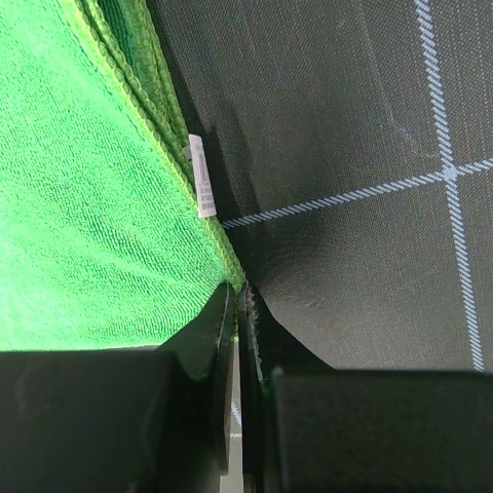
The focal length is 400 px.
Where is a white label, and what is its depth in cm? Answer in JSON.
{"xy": [195, 154], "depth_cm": 12.7}
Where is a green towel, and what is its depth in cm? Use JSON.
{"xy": [61, 236], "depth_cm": 15.8}
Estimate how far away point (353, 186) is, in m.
0.124
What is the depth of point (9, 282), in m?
0.179
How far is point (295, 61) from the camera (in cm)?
11.3
